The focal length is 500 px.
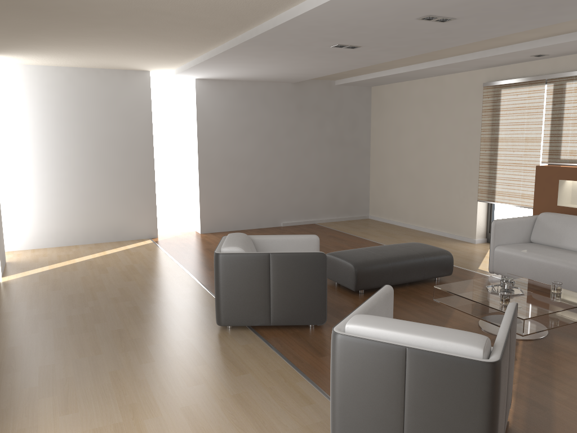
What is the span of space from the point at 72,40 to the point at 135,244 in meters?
3.20

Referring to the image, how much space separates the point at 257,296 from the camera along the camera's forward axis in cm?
404

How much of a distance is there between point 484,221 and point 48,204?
6.42 meters

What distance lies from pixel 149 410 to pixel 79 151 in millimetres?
5388

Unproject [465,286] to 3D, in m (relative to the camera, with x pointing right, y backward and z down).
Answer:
(1.52, -4.28, 0.60)

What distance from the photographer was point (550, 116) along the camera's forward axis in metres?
6.16

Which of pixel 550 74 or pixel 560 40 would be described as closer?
pixel 560 40

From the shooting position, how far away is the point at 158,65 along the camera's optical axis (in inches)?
277

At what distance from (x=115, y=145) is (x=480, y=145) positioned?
539cm

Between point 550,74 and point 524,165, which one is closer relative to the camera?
point 550,74

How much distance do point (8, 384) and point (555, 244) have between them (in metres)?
5.26

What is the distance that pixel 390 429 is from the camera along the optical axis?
2.27m

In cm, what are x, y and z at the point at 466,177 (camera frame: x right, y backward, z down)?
(266, -748, -59)

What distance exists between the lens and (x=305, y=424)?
276cm

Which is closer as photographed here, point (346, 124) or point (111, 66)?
point (111, 66)

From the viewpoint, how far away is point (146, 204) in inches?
310

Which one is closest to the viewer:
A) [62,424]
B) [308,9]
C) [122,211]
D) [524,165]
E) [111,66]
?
[62,424]

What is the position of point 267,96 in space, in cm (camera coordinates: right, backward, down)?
(-36, -852, -204)

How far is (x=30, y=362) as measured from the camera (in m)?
3.56

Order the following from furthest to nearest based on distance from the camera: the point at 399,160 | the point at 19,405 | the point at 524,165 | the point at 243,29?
the point at 399,160 > the point at 524,165 > the point at 243,29 > the point at 19,405

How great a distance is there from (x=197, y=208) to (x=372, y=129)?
3647 mm

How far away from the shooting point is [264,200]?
8.77 meters

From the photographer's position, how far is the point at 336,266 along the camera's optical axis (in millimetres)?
5231
